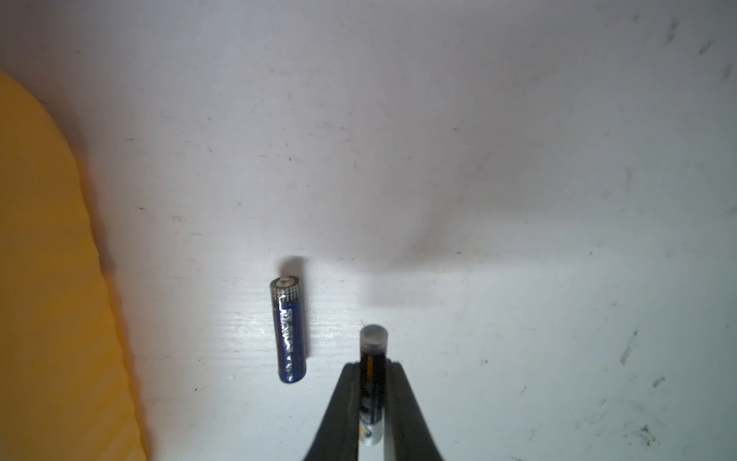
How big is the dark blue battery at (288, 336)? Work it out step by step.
Real size: about 4.9 cm
Endpoints: (283, 276), (292, 382)
Apparent size = sqrt((292 - 283)^2 + (382 - 276)^2) = 106 px
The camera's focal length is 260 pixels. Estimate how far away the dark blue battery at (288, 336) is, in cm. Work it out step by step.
Distance = focal length * real size / apparent size = 260 * 4.9 / 106 = 12.0 cm
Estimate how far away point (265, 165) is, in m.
0.110
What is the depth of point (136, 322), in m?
0.123
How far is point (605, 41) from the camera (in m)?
0.107
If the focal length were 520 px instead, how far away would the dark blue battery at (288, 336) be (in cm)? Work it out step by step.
Distance = focal length * real size / apparent size = 520 * 4.9 / 106 = 24.0 cm
